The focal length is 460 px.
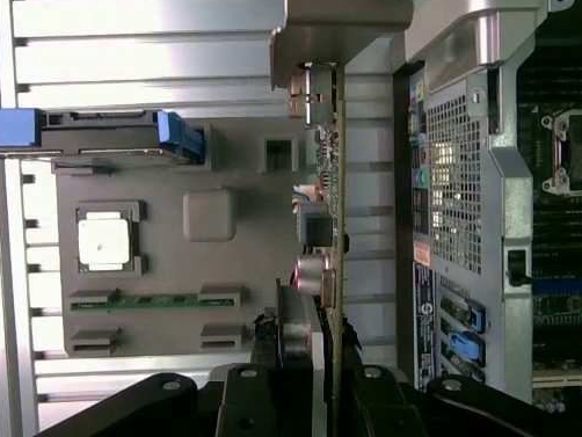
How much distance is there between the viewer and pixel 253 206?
403 mm

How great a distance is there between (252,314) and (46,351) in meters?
0.192

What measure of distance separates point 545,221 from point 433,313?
0.415ft

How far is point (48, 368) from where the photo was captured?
1.356 ft

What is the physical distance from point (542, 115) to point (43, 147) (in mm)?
387

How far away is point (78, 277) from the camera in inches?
15.49

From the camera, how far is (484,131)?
0.859 ft

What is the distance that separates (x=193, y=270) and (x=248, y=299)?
56 millimetres

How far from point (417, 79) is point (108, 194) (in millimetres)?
279

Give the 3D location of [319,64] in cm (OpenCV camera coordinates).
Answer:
(0.7, -4.0, 11.6)

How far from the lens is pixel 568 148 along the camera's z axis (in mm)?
395

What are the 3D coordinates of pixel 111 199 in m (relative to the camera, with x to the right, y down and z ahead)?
(-0.156, -0.016, 0.393)

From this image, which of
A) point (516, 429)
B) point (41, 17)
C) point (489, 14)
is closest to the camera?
point (516, 429)

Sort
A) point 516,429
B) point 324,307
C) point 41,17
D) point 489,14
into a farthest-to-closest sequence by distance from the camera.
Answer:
point 41,17 → point 489,14 → point 324,307 → point 516,429

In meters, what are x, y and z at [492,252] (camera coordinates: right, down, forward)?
(0.113, 0.019, 0.260)

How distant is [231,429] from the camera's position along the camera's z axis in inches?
3.27

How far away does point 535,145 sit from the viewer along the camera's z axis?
1.299 ft

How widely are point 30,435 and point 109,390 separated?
8.5 centimetres

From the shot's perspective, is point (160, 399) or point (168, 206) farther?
point (168, 206)

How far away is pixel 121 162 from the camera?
34.5 centimetres

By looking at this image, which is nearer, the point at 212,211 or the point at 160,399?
the point at 160,399

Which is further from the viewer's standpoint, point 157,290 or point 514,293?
point 157,290

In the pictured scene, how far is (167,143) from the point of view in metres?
0.244
